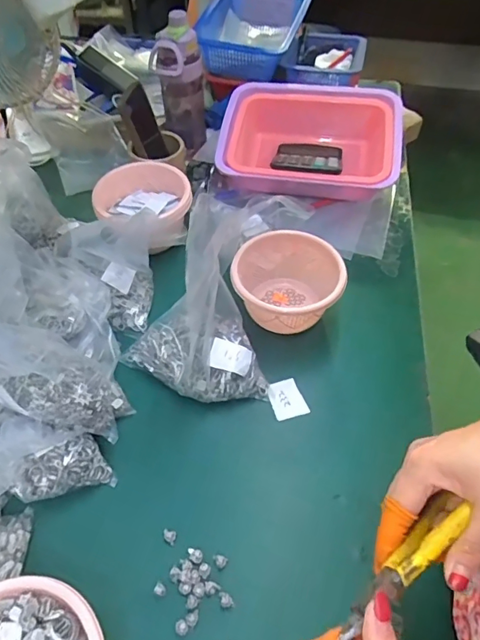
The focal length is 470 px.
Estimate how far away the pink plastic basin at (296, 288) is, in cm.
67.5
